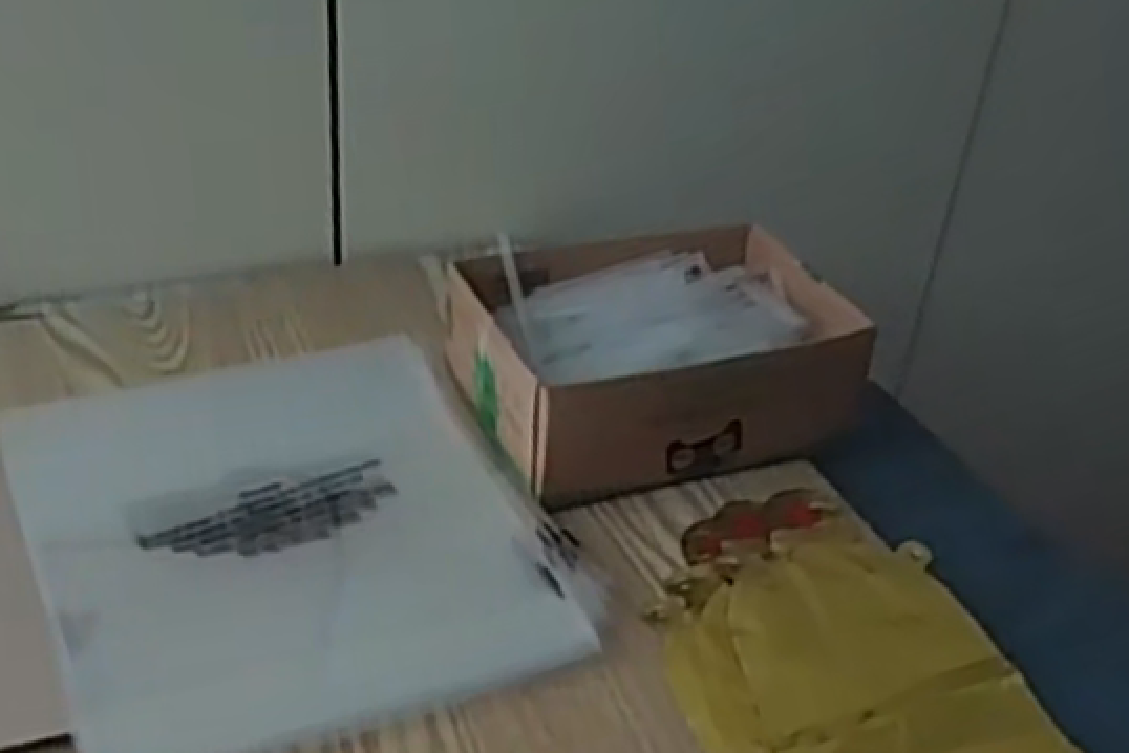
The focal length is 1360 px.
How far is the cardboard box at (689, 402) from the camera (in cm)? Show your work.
Opposite edges: (462, 392), (876, 329)
Actual size ≈ 21.1 cm
Size in pixels = sqrt((876 - 462)^2 + (392 - 329)^2) = 419 px
Depth = focal length * actual size / size in pixels = 1360 * 21.1 / 419 = 68.5 cm
